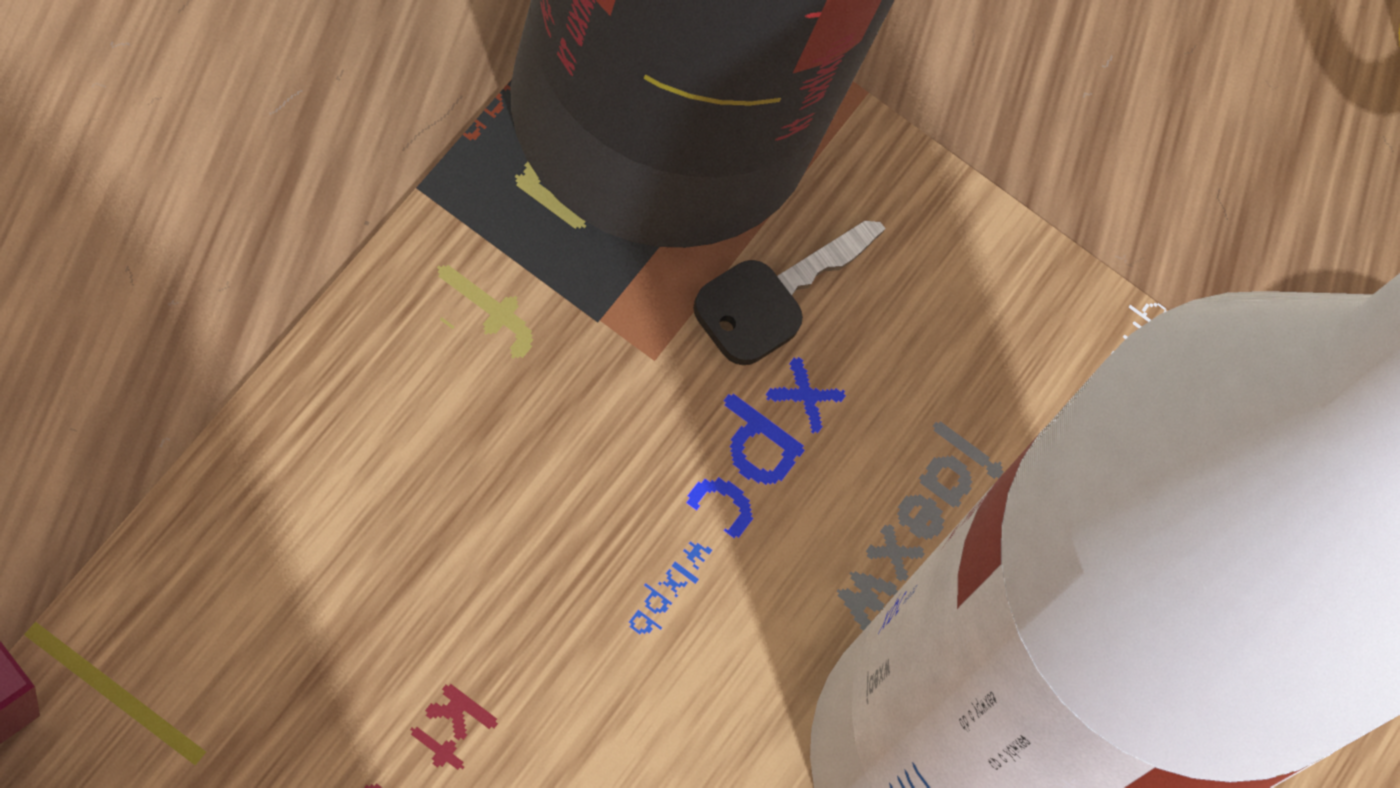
Of pixel column 1306, row 546 and pixel column 745, row 718, the more remote from the camera is pixel column 745, row 718.
Of pixel column 1036, row 470 and pixel column 529, row 63, the more remote from the camera is pixel column 529, row 63.
Of pixel column 764, row 53 and the key at column 769, row 297, the more remote from the camera is the key at column 769, row 297.
From the viewpoint of this photo, pixel column 658, row 531 is 61.7 centimetres away.
From the lens, pixel column 5, row 451 is about 59.7 centimetres away.
The segment joining pixel column 5, row 451 and the key at column 769, row 297 has a length of 18.0 centimetres.
